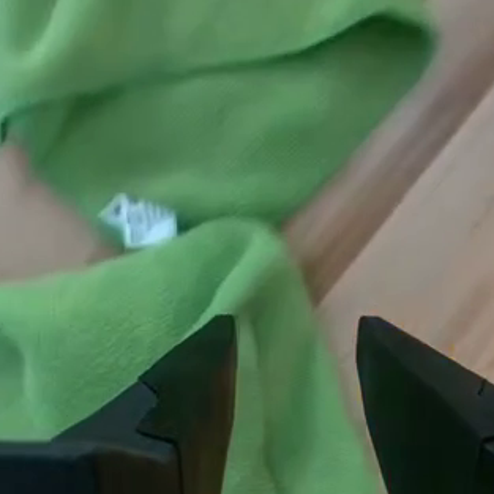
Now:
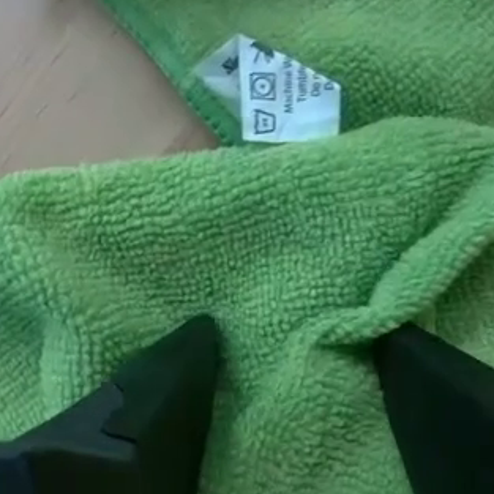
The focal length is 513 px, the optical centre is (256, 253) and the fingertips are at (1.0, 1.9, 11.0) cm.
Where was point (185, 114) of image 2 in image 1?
[96, 235]
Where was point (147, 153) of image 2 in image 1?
[77, 258]
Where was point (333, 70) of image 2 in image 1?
[174, 203]
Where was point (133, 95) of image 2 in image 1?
[68, 228]
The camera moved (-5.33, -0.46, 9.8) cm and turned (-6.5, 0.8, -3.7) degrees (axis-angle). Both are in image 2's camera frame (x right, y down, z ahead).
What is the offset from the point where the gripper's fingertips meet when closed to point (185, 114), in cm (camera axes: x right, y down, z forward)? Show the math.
In image 1: (96, 235)
Lens distortion: small
Without the rotation = (96, 235) rotated by (6.5, -0.8, 3.7) degrees = (90, 165)
Disparity in x = 90 - 185 = -95 px
Pixels from centre = 90 - 256 = -166 px
Depth = (focal length * move right - pixels from centre * move ahead) / disparity = (513 * (-5.33) - (-166) * 9.8) / (-95) = (-2734.29 - (-1626.8)) / (-95) = -1107.49 / (-95) = 11.7 cm
Right of the camera = (x - centre x) * depth / focal length = (185 - 256) * 11.7 / 513 = -1.6 cm
Down from the camera = (y - centre y) * depth / focal length = (114 - 253) * 11.7 / 513 = -3.2 cm
From the fingertips = (right, down, depth) - fingertips = (-1.6, -3.2, 11.7) - (1.0, 1.9, 11.0) = (-2.6, -5.1, 0.7) cm
Between the fingers? no
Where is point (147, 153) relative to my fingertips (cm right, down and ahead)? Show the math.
In image 1: (77, 258)
Lens distortion: small
Without the rotation = (77, 258) rotated by (6.5, -0.8, 3.7) degrees = (70, 188)
Disparity in x = 70 - 147 = -77 px
Pixels from centre = 70 - 256 = -186 px
Depth = (focal length * move right - pixels from centre * move ahead) / disparity = (513 * (-5.33) - (-186) * 9.8) / (-77) = (-2734.29 - (-1822.8)) / (-77) = -911.49 / (-77) = 11.8 cm
Right of the camera = (x - centre x) * depth / focal length = (147 - 256) * 11.8 / 513 = -2.5 cm
Down from the camera = (y - centre y) * depth / focal length = (153 - 253) * 11.8 / 513 = -2.3 cm
From the fingertips = (right, down, depth) - fingertips = (-2.5, -2.3, 11.8) - (1.0, 1.9, 11.0) = (-3.5, -4.2, 0.8) cm
Between the fingers? no
